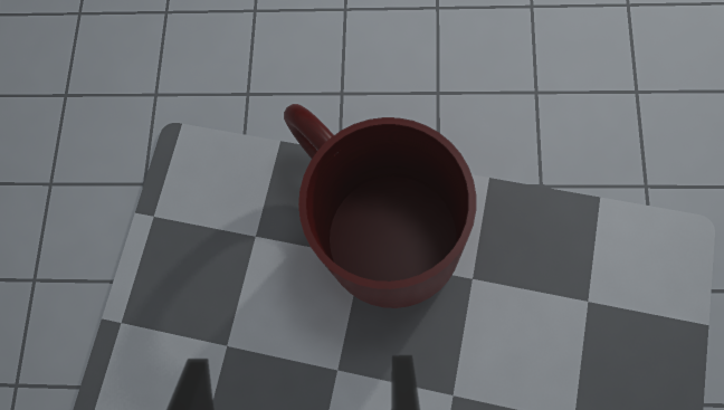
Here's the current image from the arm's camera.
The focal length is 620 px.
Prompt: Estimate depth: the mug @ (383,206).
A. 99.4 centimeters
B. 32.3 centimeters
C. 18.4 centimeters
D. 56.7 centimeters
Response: B

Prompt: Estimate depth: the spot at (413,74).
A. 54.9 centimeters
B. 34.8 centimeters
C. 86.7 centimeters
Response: B

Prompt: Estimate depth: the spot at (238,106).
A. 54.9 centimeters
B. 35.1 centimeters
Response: B

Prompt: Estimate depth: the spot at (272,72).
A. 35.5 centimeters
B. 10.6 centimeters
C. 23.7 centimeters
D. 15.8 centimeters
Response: A

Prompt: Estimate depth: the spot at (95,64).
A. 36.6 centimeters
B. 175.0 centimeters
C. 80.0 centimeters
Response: A

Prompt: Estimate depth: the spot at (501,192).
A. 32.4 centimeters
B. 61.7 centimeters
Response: A

